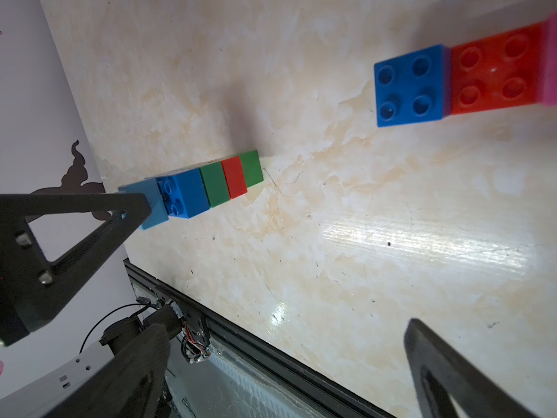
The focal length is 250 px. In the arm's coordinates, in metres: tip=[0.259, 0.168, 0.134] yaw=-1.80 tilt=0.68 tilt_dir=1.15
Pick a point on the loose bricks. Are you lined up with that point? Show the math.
Loose bricks: at (493, 78)
Going straight down, the gripper lands at: (391, 222)
Error right in the picture ≈ 0.041 m
Error up in the picture ≈ 0.091 m
Picture right, in the arm's axes = (cos(yaw), sin(yaw)) = (cos(-1.80), sin(-1.80)) = (-0.227, -0.974)
Picture up, in the arm's axes = (-sin(yaw), cos(yaw)) = (0.974, -0.227)
Move = error right * picture right + error up * picture up = 0.041 * (-0.227, -0.974) + 0.091 * (0.974, -0.227) = (0.079, -0.061) m
New position = tip + move = (0.259, 0.168) + (0.079, -0.061) = (0.338, 0.107) m
Length of the move = sqrt(0.079^2 + (-0.061)^2) = 0.100 m
Lined up (within 0.02 m)? 0.100 >= 0.02, so no
